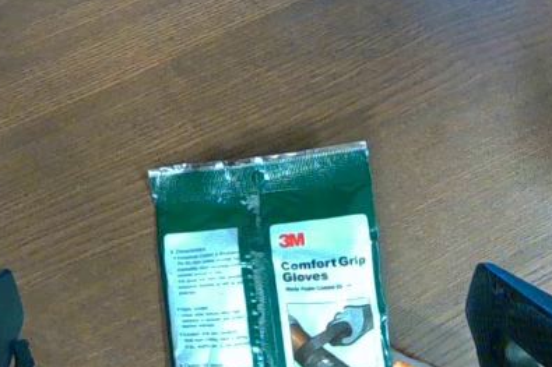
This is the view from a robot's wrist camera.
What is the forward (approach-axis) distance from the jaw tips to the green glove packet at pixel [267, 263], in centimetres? 14.5 cm
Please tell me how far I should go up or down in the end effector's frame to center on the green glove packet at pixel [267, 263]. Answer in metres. 0.123 m down
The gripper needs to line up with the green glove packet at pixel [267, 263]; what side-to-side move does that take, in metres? 0.013 m to the right
